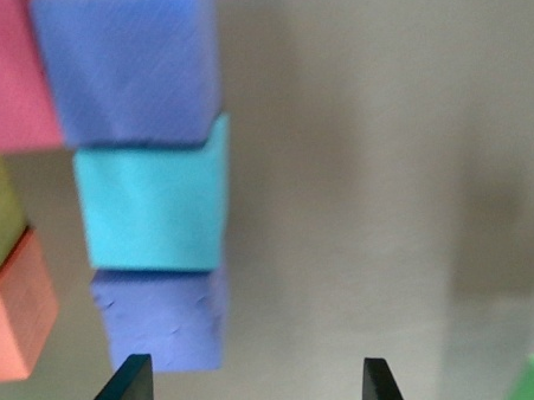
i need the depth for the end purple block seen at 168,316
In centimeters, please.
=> 23.5 cm
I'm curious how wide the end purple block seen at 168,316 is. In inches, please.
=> 2.5 in
